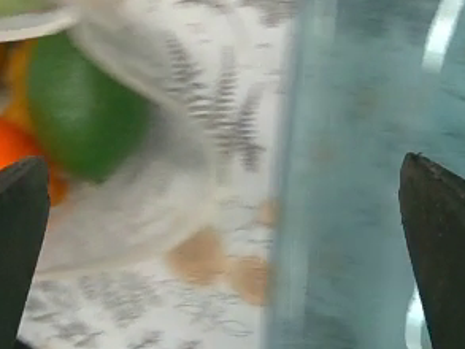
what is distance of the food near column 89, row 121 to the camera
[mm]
Approximately 315 millimetres.
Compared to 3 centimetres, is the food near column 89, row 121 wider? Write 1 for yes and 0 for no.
1
